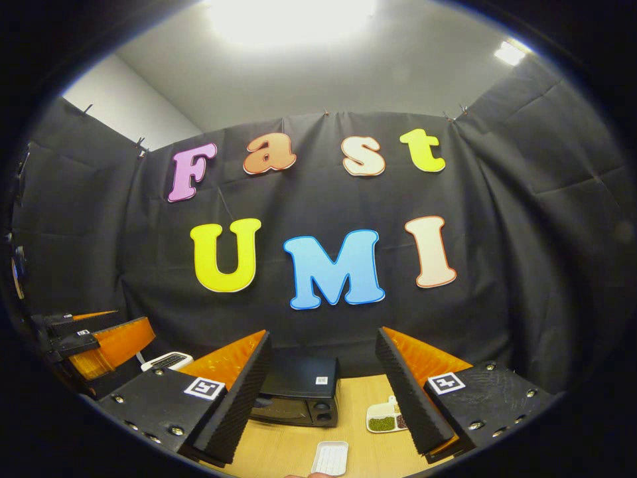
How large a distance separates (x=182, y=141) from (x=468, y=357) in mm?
1815

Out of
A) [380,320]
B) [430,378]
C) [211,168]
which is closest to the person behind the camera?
[430,378]

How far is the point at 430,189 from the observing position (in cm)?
78.9

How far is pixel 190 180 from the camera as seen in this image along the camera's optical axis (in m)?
0.811

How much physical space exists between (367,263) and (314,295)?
8.78 inches

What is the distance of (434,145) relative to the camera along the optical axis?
0.844 meters

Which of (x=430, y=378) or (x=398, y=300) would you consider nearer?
(x=430, y=378)

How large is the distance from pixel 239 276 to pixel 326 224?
1.261ft

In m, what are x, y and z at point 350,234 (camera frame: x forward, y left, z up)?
(0.749, -0.112, 0.020)

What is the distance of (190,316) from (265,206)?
0.592 metres

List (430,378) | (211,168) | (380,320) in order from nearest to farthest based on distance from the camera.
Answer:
(430,378) < (380,320) < (211,168)

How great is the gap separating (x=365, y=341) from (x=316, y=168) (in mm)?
767

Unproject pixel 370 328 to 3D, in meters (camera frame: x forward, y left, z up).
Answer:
(0.663, -0.182, -0.351)

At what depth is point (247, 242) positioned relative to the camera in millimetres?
747

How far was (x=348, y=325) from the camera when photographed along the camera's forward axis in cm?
67.1

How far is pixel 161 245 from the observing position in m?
0.750

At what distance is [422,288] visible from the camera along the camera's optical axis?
0.686 metres

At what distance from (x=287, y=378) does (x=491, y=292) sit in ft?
2.737

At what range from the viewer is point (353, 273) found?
71.5 centimetres

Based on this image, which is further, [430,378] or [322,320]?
[322,320]

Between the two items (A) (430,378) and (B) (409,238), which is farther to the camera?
(B) (409,238)

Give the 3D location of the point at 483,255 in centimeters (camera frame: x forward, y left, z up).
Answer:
(68.4, -68.5, -7.2)

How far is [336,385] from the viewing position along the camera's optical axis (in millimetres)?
397
